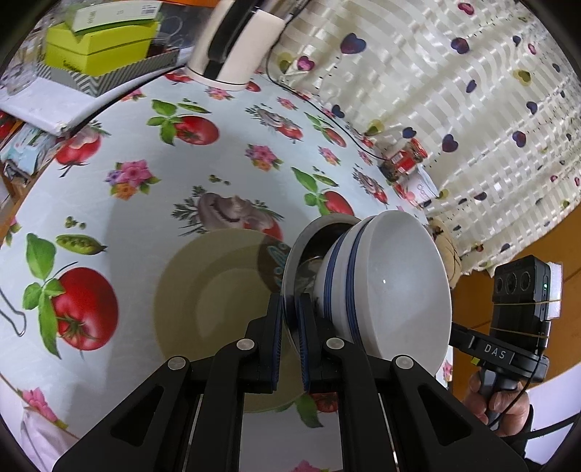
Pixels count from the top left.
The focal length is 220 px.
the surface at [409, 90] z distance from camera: 445 millimetres
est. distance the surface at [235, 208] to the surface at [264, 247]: 68 millimetres
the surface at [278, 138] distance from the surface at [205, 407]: 368 millimetres
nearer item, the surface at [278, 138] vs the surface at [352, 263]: The surface at [352, 263]
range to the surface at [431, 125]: 497 millimetres
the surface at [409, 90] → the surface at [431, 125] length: 126 millimetres
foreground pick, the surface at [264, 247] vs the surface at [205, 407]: The surface at [205, 407]
